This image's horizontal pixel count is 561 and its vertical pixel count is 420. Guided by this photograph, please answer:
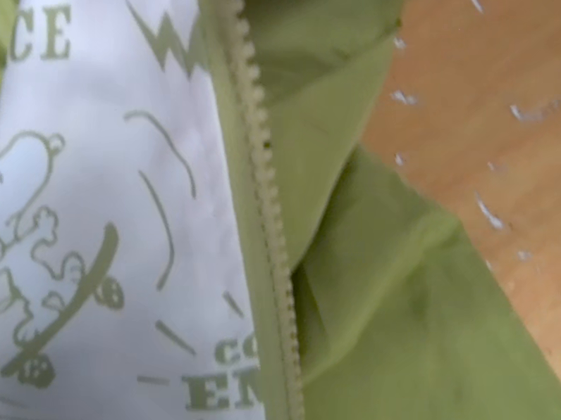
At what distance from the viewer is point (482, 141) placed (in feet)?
0.654

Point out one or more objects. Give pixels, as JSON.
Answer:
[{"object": "zipper", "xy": [255, 164]}]

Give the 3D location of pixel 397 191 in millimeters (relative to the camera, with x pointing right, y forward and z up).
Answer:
(41, 181, 5)

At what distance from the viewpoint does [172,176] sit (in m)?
0.102

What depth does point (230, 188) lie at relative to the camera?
0.099 metres

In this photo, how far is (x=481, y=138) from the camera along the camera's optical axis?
0.200 metres

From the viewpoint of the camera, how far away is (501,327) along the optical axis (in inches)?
6.83

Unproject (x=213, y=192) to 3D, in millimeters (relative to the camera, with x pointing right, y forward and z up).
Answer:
(-14, 100, 3)

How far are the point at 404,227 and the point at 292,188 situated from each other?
1.76 inches

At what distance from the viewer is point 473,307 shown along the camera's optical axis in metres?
0.177

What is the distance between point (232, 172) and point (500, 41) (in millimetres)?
153

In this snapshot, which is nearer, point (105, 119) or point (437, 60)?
point (105, 119)

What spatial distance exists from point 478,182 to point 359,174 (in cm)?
4.7

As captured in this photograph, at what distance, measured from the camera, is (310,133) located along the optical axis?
0.533 ft

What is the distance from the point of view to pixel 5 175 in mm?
112

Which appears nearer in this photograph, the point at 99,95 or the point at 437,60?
the point at 99,95

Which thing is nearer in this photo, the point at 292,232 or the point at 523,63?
the point at 292,232

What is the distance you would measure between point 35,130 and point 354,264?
108mm
